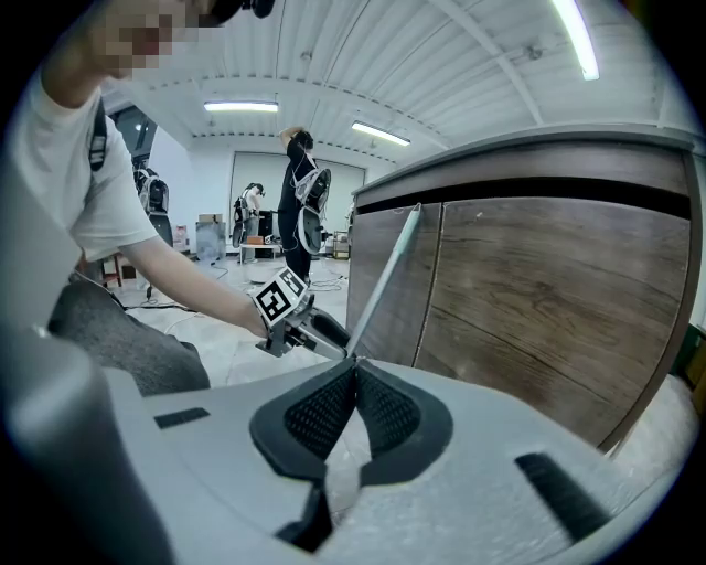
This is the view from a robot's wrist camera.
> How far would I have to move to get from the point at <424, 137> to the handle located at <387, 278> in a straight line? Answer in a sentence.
The distance from the point at <424, 137> to the handle located at <387, 278> is 3.784 m.
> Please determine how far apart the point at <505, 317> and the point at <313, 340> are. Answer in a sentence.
The actual distance between the point at <505, 317> and the point at <313, 340> is close to 0.313 m.
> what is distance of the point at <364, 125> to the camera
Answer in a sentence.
Along the camera's viewing axis, the point at <364, 125> is 2.264 m out.
